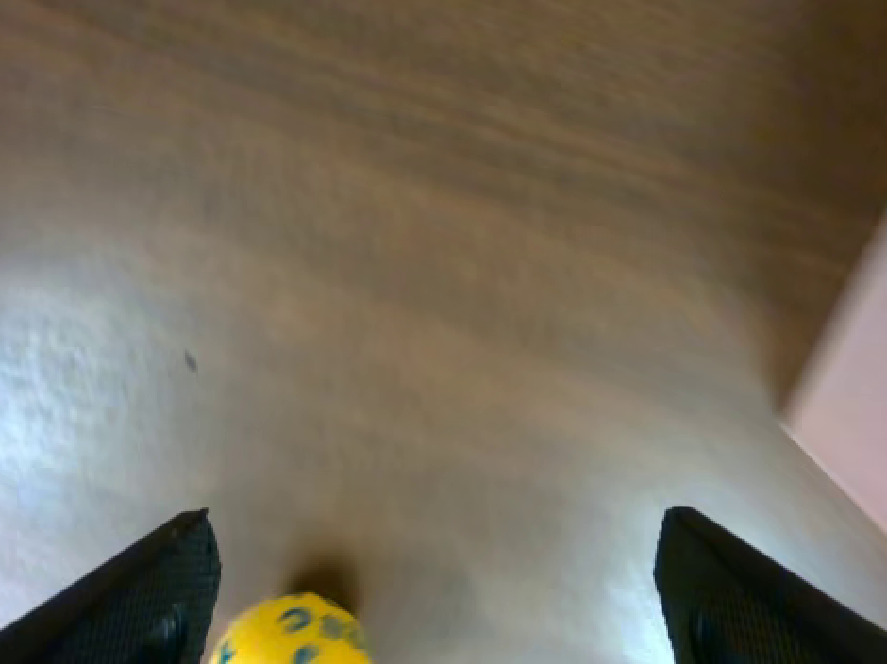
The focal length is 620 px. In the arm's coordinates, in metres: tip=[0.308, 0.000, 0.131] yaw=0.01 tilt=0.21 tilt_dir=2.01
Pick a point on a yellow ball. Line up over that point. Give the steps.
Yellow ball: at (295, 629)
Spot straight below the gripper: (471, 316)
Error right in the image: about -0.064 m
Error up in the image: about -0.122 m
Image right, in the arm's axes = (cos(yaw), sin(yaw)) = (cos(0.01), sin(0.01)) = (1.000, 0.010)
Image up, in the arm's axes = (-sin(yaw), cos(yaw)) = (-0.010, 1.000)
Move = error right * image right + error up * image up = -0.064 * (1.000, 0.010) + (-0.122) * (-0.010, 1.000) = (-0.063, -0.123) m
New position = tip + move = (0.308, 0.000) + (-0.063, -0.123) = (0.245, -0.123) m
Length of the move = sqrt((-0.063)^2 + (-0.123)^2) = 0.138 m
Lined up to begin with (within 0.02 m)? 0.138 >= 0.02, so no
